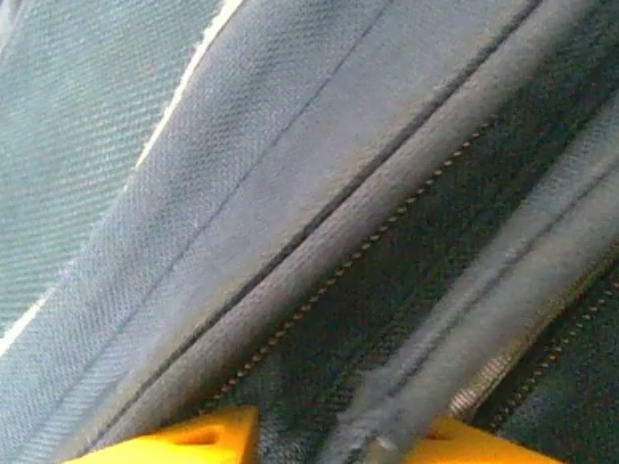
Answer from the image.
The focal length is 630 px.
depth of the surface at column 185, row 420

8.1 centimetres.

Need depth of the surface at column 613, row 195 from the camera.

6.8 centimetres.

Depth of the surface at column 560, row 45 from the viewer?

7.3 centimetres.

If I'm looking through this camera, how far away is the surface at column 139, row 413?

8.0 centimetres.

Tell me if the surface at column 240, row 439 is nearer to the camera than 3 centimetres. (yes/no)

No.

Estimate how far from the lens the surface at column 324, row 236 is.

7.5 centimetres.

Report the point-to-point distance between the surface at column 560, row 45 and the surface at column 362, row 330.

4.3 centimetres.

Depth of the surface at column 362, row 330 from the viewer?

8.2 centimetres.

